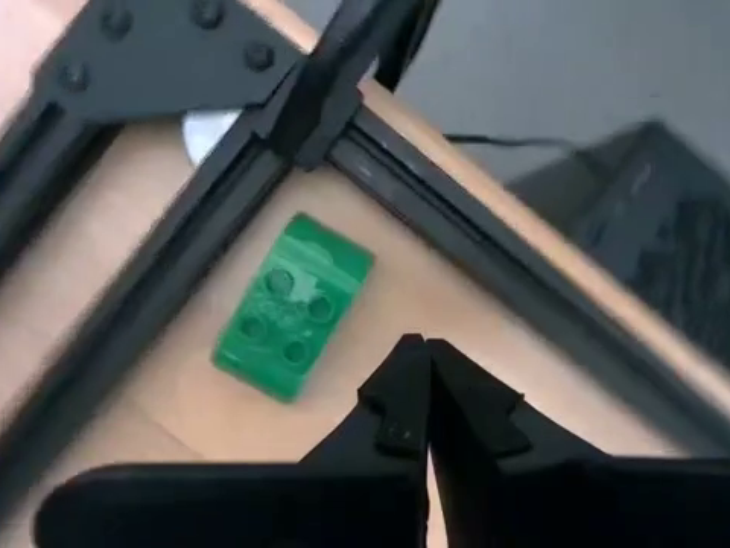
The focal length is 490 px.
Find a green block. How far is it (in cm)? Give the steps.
Position in the image: (314, 271)
Opposite edges: (250, 381), (335, 234)
Size in pixels = √((335 - 250)² + (381 - 234)²) = 170 px
Physical size ≈ 5.8 cm
Distance = focal length · physical size / size in pixels = 490 · 5.8 / 170 = 16.7 cm
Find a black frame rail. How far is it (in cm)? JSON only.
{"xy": [151, 60], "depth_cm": 15.2}
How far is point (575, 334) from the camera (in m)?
0.17
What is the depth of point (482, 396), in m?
0.07
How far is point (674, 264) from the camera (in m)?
0.47
